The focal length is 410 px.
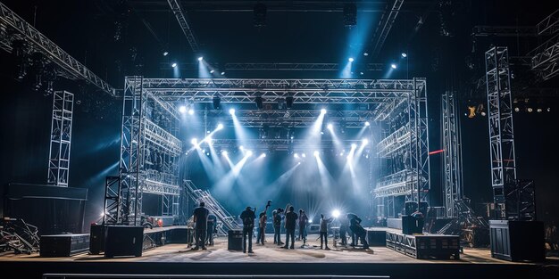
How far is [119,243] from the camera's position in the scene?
12.6 meters

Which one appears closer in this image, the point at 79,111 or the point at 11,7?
the point at 11,7

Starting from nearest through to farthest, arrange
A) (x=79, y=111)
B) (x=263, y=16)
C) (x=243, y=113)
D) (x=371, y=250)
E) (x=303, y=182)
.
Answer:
(x=263, y=16) < (x=371, y=250) < (x=79, y=111) < (x=243, y=113) < (x=303, y=182)

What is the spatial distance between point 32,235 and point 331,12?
14.3m

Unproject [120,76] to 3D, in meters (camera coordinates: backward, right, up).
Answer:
(-21.61, -8.32, 3.33)

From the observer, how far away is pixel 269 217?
3262cm

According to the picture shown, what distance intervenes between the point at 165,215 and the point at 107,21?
13.3 metres

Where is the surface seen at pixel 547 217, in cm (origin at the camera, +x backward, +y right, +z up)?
(-2131, 1389, -407)

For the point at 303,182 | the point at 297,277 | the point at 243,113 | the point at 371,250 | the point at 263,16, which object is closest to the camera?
the point at 297,277

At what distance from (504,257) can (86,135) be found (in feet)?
63.1

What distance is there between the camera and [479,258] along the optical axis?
13227 mm

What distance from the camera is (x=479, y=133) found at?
22781 millimetres

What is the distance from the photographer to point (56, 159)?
1814cm

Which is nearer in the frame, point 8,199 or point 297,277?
point 297,277

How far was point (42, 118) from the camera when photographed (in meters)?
17.8

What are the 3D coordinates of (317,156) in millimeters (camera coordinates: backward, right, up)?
(-32562, 3001, -1342)

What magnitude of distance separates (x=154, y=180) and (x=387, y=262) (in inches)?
572

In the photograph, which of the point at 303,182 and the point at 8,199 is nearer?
the point at 8,199

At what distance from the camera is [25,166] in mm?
16641

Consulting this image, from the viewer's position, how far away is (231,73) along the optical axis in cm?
2312

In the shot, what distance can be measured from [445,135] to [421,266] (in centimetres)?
1068

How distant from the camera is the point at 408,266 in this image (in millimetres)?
11367

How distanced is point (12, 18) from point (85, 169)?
32.0ft
